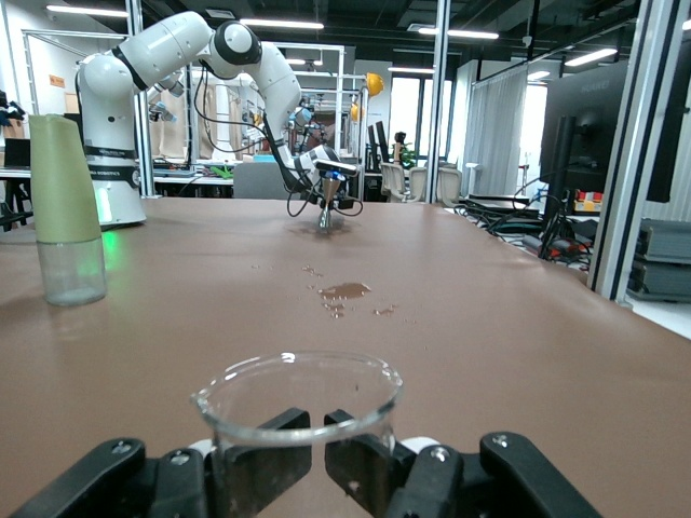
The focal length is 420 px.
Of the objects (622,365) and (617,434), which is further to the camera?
(622,365)

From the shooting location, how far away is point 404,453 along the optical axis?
11.9 cm

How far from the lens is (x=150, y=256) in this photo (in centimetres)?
80.0

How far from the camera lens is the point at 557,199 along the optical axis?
1.13m

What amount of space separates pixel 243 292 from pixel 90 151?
0.65 metres

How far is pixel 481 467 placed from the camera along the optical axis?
10.6 centimetres

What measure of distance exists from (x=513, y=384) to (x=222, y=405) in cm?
34.2

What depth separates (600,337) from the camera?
0.51 metres

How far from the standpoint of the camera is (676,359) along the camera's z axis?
0.46 meters

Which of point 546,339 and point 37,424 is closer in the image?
point 37,424

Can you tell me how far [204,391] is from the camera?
137 mm

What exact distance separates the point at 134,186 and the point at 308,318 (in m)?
0.76

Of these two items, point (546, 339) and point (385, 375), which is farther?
point (546, 339)

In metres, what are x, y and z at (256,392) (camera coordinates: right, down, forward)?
(-0.031, 0.044, 0.140)

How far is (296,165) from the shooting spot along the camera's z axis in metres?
1.20

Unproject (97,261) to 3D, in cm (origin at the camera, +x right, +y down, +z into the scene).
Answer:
(-33.9, 0.1, 56.3)

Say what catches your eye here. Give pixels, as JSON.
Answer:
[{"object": "small clear glass beaker", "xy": [298, 409]}]

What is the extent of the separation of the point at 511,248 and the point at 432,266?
11.41 inches
